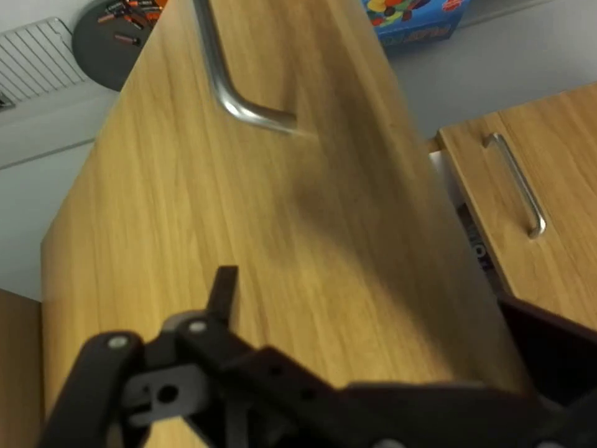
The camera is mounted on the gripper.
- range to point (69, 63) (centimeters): 83
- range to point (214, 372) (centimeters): 10
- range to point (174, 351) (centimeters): 11
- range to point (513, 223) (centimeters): 45
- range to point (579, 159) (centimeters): 46
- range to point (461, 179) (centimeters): 47
